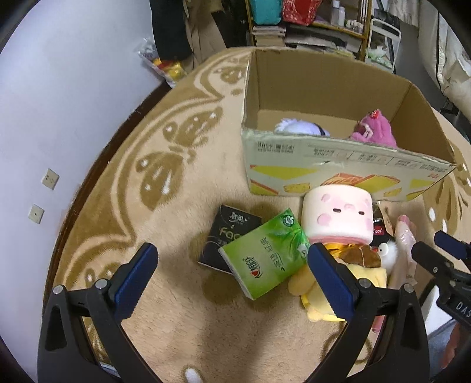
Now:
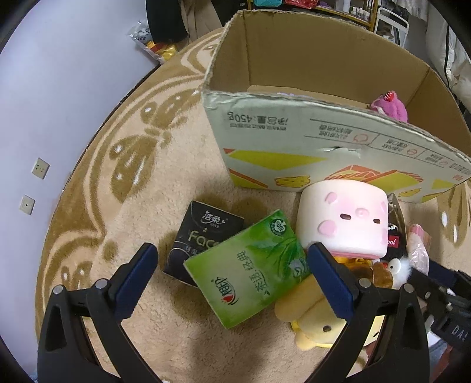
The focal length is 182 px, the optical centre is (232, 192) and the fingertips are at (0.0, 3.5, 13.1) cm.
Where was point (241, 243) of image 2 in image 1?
[262, 232]
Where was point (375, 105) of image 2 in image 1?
[363, 122]
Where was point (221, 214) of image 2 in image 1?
[244, 214]
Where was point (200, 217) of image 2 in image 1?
[228, 217]
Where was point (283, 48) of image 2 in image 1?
[288, 79]
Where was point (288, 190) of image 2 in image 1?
[293, 195]
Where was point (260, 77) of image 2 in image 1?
[268, 103]
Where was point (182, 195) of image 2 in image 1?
[209, 201]
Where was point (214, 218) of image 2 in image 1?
[238, 217]
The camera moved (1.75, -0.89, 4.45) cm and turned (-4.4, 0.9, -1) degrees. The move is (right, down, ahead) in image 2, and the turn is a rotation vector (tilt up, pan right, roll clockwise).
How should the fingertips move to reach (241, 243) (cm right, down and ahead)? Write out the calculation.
In image 1: (262, 232)
Lens distortion: small
Without the rotation = (262, 232) rotated by (4.4, -0.9, 1) degrees = (258, 218)
Parallax in y = 218 − 243 = -25 px
Pixels from centre = 218 − 192 = 26 px
Depth = (focal length × move down − pixels from centre × move ahead) ÷ parallax = (182 × (-0.89) − 26 × 4.45) ÷ (-25) = (-161.98 − 115.7) ÷ (-25) = -277.68 ÷ (-25) = 11.1 cm
Right of the camera = (x − centre x) × depth ÷ focal length = (241 − 232) × 11.1 ÷ 182 = 0.5 cm
Down from the camera = (y − centre y) × depth ÷ focal length = (243 − 192) × 11.1 ÷ 182 = 3.1 cm
From the fingertips = (right, down, depth) − fingertips = (0.5, 3.1, 11.1) − (0.0, 3.5, 13.1) = (0.5, -0.4, -2.0) cm
Would closing now pinch that exact spot? yes
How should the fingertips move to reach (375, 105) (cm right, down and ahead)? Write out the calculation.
In image 1: (363, 122)
Lens distortion: too large to triangulate
Depth ≈ 14.5 cm
Right of the camera ≈ 16.6 cm
Down from the camera ≈ -10.1 cm
From the fingertips = (right, down, depth) − fingertips = (16.6, -10.1, 14.5) − (0.0, 3.5, 13.1) = (16.6, -13.6, 1.4) cm
Would closing now pinch that exact spot? no
